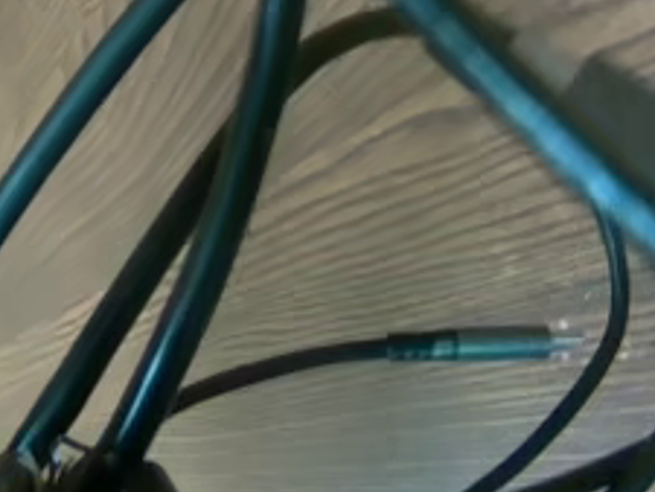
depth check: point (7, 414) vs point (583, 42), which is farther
point (7, 414)
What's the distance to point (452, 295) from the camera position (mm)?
350
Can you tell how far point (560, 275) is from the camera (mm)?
315
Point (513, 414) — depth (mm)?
350
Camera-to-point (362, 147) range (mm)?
355
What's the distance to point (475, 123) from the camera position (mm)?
315
